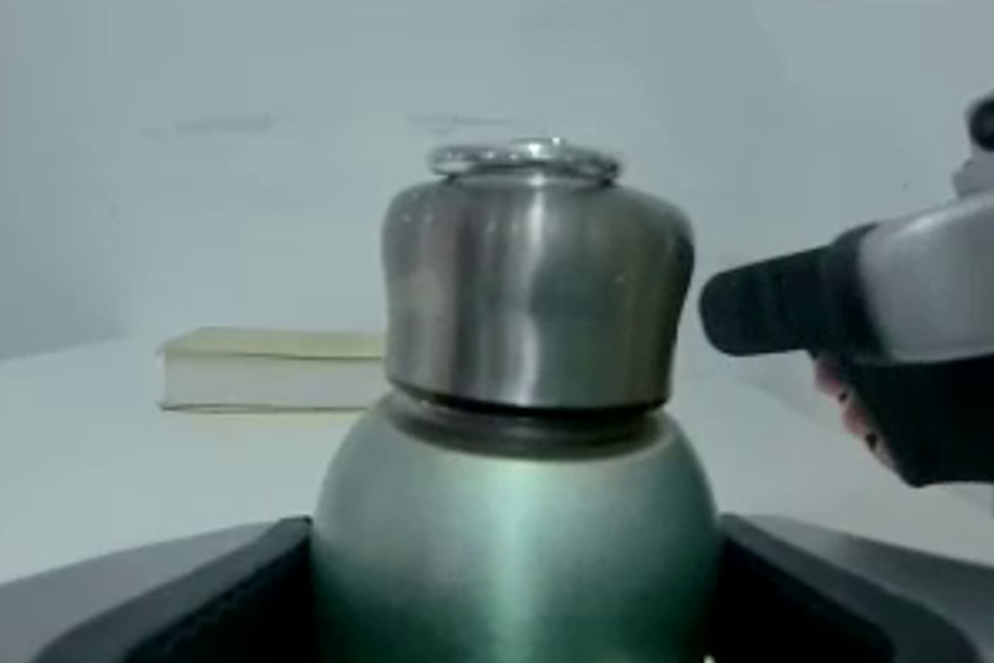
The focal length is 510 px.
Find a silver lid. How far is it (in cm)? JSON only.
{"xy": [534, 284], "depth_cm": 7.5}
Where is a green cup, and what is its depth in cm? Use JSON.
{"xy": [517, 657], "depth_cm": 6.6}
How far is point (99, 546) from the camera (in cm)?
16.8
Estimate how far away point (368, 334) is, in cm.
53.2
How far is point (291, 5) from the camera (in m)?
0.589
